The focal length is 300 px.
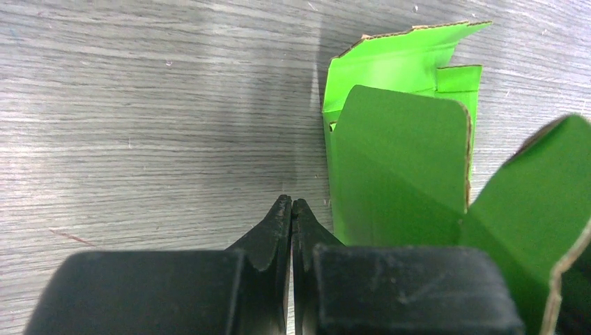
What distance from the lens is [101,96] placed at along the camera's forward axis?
0.113 meters

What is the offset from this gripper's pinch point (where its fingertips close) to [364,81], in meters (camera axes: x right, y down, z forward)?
(0.038, -0.063, 0.005)

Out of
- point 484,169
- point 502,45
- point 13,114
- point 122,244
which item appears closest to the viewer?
point 13,114

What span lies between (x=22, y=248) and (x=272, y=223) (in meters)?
0.100

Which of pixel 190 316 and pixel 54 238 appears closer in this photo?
pixel 190 316

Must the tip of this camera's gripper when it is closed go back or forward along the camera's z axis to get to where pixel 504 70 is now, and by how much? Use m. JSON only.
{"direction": "forward", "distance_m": 0.050}

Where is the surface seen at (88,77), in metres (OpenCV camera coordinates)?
(-0.076, -0.034, 0.110)

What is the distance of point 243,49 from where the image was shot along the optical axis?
12.9cm

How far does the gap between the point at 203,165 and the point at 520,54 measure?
218mm

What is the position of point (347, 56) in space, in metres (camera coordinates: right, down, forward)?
(0.024, -0.053, 0.141)

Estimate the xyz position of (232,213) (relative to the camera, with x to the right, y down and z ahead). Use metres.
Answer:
(-0.031, 0.022, 0.149)

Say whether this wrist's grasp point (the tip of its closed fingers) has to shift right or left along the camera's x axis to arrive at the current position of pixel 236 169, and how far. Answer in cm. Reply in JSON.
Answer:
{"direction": "left", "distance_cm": 2.5}

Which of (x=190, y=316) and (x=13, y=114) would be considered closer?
(x=190, y=316)

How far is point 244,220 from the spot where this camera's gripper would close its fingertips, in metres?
0.025

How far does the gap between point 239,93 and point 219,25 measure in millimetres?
28

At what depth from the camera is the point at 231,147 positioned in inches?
5.48

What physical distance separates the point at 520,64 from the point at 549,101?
0.174ft

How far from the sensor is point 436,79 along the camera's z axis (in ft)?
0.565

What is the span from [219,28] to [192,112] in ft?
0.118

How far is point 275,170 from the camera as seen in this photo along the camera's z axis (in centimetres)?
15.2

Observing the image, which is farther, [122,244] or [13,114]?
[122,244]

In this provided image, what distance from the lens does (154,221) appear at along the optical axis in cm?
13.4

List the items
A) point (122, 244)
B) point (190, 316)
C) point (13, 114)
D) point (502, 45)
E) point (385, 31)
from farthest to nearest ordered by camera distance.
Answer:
point (502, 45) > point (385, 31) > point (122, 244) > point (13, 114) > point (190, 316)

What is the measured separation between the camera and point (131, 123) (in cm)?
12.0

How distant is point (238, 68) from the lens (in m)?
0.130

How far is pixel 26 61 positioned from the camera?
0.102 m

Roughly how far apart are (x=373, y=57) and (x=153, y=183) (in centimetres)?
11.8
